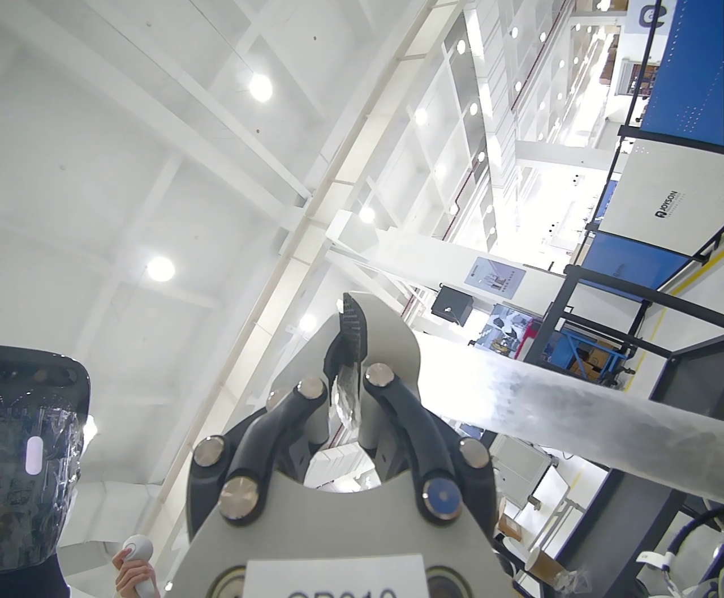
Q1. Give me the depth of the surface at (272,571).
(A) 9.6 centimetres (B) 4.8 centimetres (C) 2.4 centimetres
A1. (B) 4.8 centimetres

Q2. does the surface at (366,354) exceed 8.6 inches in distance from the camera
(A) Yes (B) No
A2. (B) No

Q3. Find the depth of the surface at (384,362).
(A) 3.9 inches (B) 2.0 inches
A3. (A) 3.9 inches

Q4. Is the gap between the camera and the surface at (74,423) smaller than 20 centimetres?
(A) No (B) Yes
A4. (A) No

